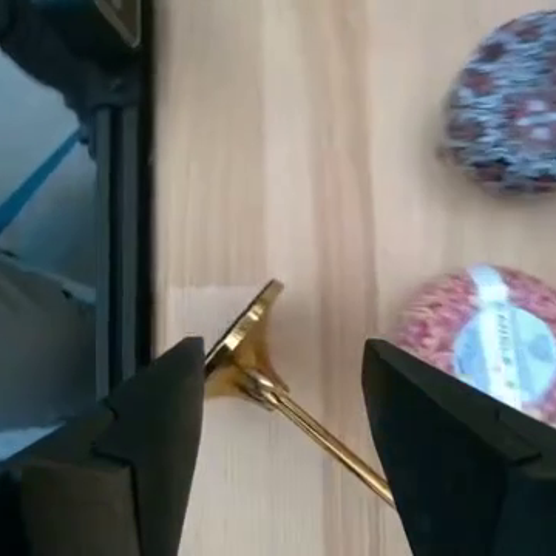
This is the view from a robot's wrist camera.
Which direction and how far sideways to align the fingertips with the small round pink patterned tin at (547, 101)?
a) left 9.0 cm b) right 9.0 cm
b) right 9.0 cm
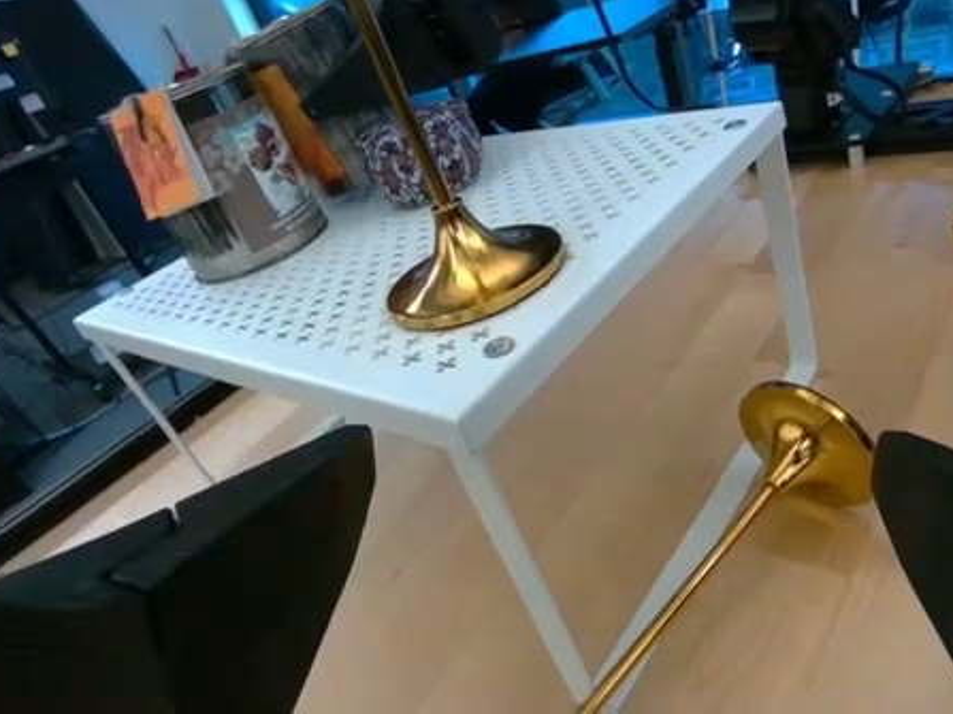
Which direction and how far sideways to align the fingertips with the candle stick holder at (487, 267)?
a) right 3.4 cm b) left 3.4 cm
b) left 3.4 cm
